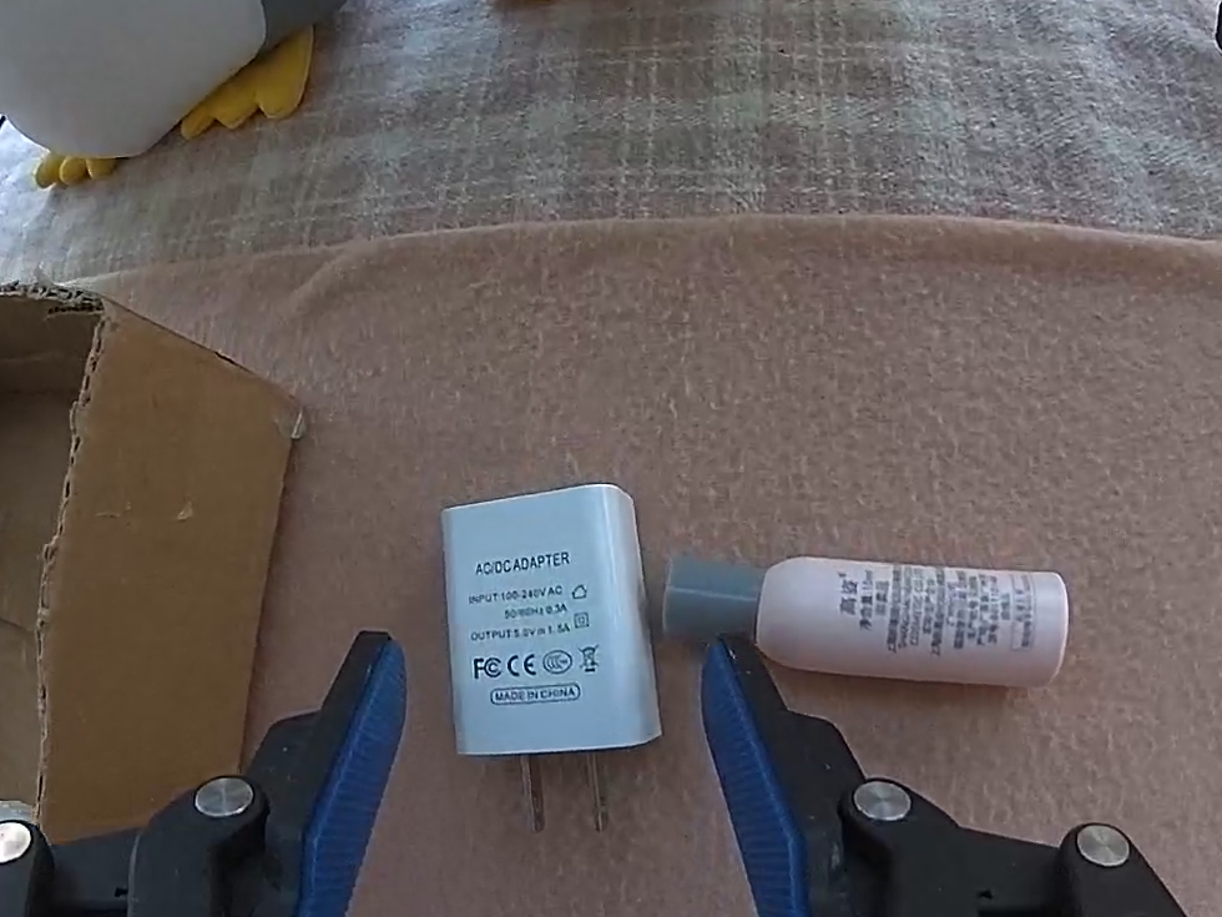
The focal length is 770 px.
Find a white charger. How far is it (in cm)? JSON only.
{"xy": [544, 574], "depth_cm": 13.4}
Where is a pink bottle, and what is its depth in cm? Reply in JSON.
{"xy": [869, 619], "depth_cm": 11.7}
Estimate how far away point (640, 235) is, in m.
0.167
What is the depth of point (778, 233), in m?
0.155
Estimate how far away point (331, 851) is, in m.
0.074
